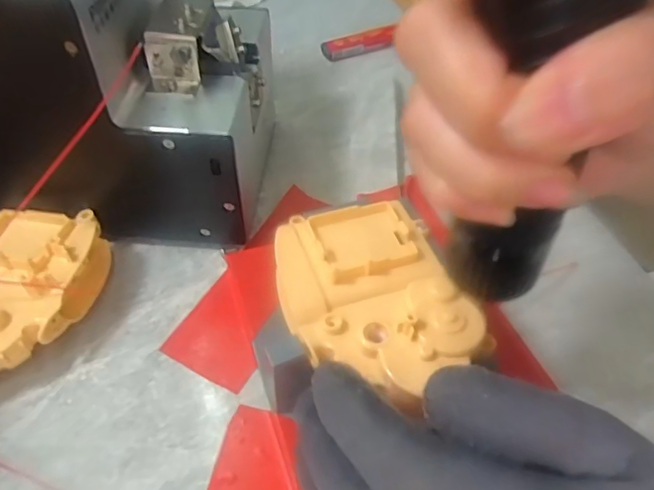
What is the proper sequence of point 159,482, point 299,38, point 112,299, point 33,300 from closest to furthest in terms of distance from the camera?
point 159,482 < point 33,300 < point 112,299 < point 299,38

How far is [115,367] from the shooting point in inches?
10.52

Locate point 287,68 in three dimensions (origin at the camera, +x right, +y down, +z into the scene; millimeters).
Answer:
(-32, -139, 443)

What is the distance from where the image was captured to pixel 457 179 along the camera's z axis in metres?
0.145

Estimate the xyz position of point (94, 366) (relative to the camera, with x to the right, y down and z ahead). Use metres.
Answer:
(-0.112, 0.059, 0.267)

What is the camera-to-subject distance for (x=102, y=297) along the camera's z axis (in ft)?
0.966

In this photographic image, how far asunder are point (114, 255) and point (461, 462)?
0.229m

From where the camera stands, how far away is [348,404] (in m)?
0.171

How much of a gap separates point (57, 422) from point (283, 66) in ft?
1.009

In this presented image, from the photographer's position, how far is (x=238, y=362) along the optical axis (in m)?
0.269

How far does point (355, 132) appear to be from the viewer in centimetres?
38.9

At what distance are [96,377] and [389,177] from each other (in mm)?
207

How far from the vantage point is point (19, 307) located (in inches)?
10.05

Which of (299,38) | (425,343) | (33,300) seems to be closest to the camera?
(425,343)

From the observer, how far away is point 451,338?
0.207 m

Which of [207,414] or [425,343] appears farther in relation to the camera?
[207,414]

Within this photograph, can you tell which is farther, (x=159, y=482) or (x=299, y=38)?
(x=299, y=38)

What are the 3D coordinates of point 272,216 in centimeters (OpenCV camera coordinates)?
(-3.3, -1.7, 33.3)

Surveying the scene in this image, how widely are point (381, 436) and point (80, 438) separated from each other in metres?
0.152

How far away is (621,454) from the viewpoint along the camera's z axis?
0.160 meters

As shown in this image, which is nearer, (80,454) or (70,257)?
(80,454)

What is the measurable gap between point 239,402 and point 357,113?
230 mm

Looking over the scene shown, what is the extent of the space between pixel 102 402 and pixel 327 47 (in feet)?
1.058
